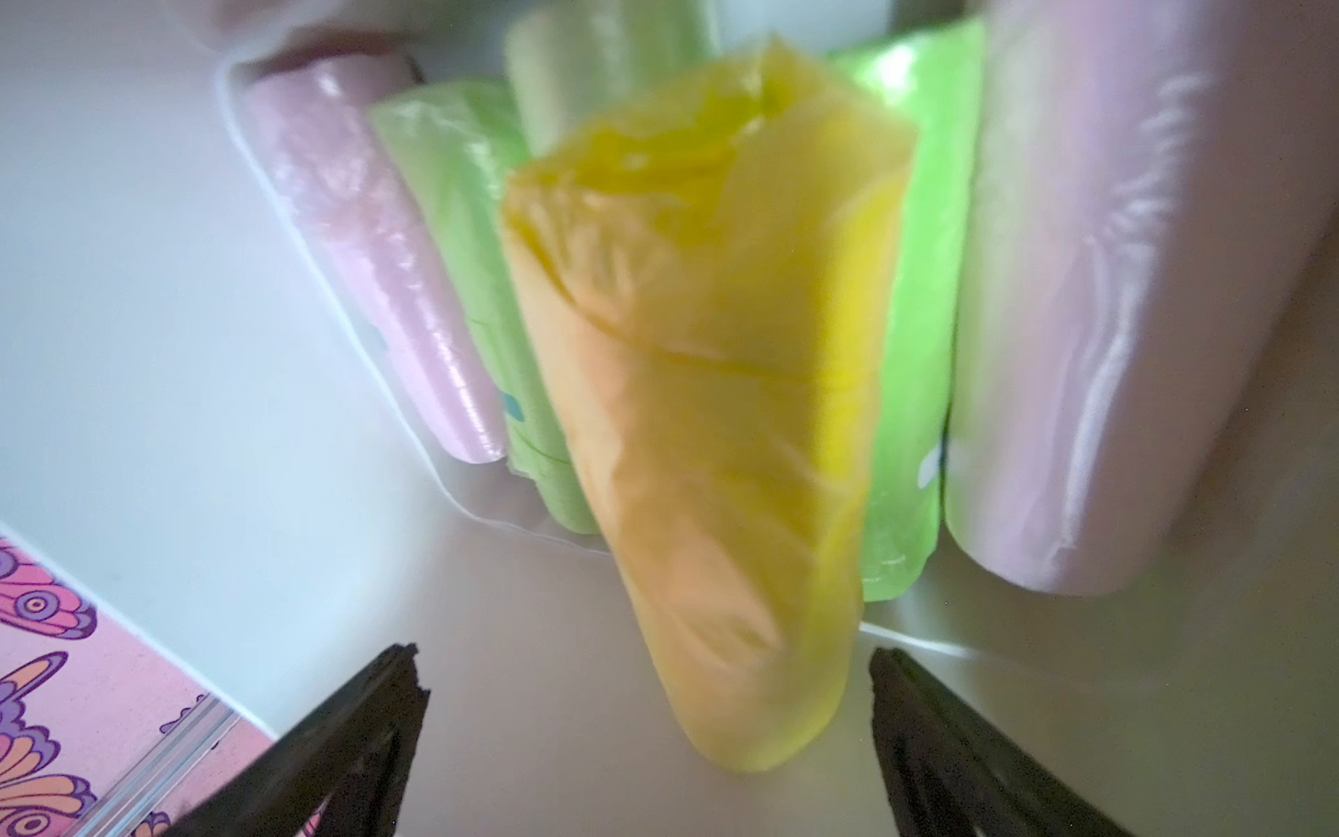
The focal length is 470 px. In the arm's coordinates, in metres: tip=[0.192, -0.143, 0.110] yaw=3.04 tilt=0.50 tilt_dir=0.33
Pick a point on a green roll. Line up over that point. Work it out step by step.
Green roll: pixel (448, 129)
Where the gripper would land: (741, 468)
Error right in the image ≈ -0.080 m
Error up in the image ≈ 0.078 m
Image right, in the arm's axes = (cos(yaw), sin(yaw)) = (cos(3.04), sin(3.04)) = (-0.995, 0.101)
Image up, in the arm's axes = (-sin(yaw), cos(yaw)) = (-0.101, -0.995)
Move = error right * image right + error up * image up = -0.080 * (-0.995, 0.101) + 0.078 * (-0.101, -0.995) = (0.072, -0.086) m
New position = tip + move = (0.192, -0.143) + (0.072, -0.086) = (0.264, -0.229) m
Distance to move = sqrt(0.072^2 + (-0.086)^2) = 0.112 m
Lined up already (within 0.02 m)? 0.112 >= 0.02, so no
